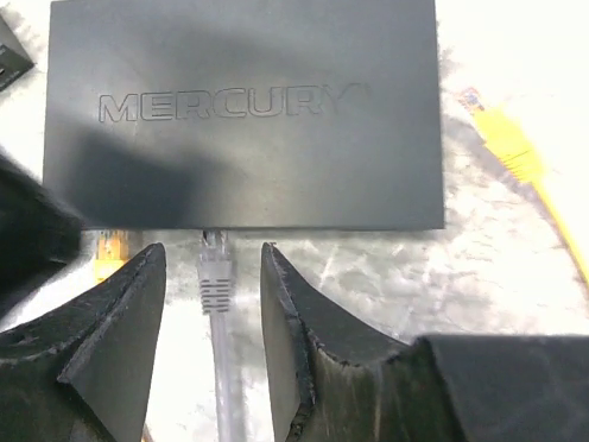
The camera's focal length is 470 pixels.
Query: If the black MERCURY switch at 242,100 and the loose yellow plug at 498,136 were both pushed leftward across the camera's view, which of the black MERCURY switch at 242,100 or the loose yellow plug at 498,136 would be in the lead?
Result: the black MERCURY switch
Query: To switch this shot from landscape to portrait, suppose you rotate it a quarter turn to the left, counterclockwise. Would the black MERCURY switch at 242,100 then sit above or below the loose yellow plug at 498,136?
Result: below
